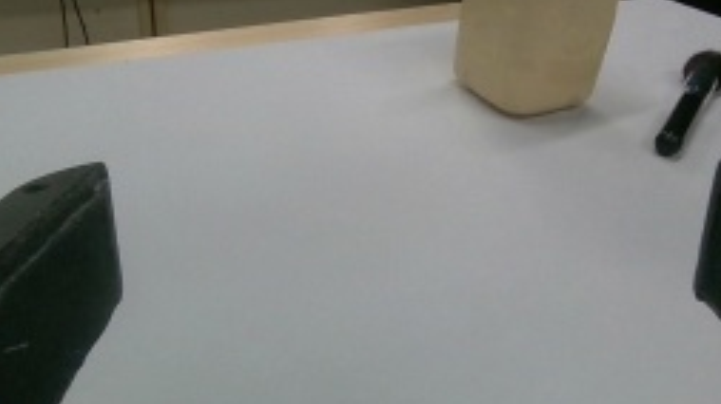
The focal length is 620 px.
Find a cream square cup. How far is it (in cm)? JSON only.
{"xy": [537, 18], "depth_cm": 37.6}
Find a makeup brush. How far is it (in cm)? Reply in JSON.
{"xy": [691, 98], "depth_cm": 42.9}
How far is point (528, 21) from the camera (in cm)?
37.9
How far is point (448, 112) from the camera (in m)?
0.416
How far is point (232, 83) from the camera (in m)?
0.432
